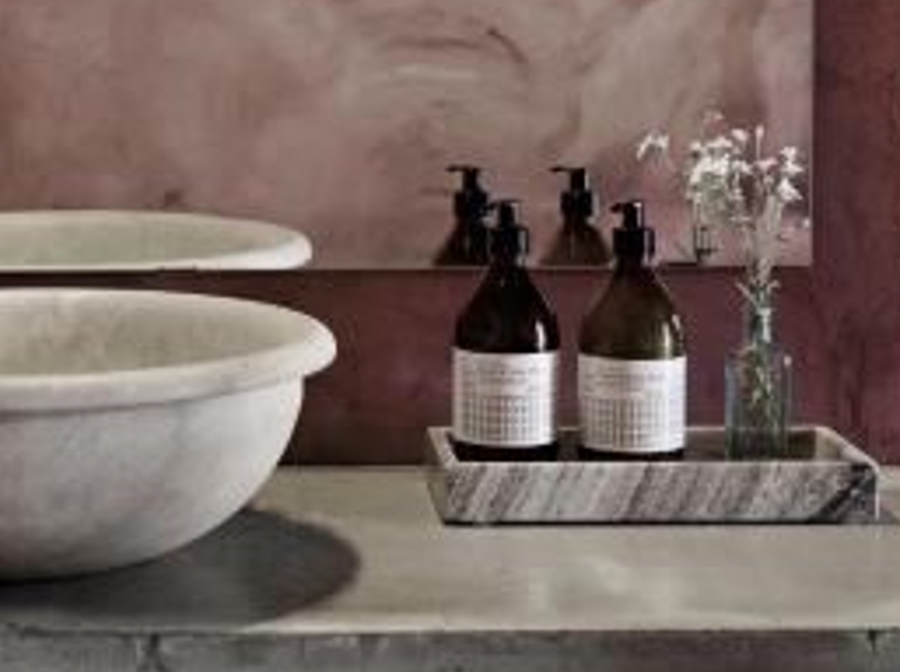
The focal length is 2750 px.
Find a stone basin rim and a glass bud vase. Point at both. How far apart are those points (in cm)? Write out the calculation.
Stone basin rim: at (12, 393), depth ≈ 179.5 cm
Glass bud vase: at (758, 383), depth ≈ 219.3 cm
Difference in the image plane ≈ 53.6 cm
Depth difference = 219.3 - 179.5 = 39.8 cm
Straight-line distance = sqrt(difference in the image plane^2 + depth difference^2) = sqrt(53.6^2 + 39.8^2) = 66.8 cm
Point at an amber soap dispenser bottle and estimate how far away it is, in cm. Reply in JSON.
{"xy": [632, 355], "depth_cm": 215.0}
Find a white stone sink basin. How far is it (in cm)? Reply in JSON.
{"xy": [12, 421], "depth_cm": 180.5}
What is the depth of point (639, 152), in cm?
230.0
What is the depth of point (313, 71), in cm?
229.6
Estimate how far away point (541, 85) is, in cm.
229.9
